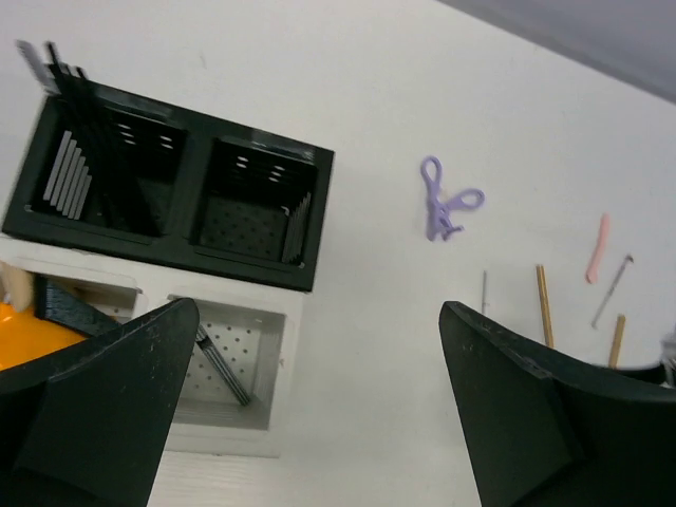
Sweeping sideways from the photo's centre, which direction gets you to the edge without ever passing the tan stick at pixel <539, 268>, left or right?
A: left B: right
A
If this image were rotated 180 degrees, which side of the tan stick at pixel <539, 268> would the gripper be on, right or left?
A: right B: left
A
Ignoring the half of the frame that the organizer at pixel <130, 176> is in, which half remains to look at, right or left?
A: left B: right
B
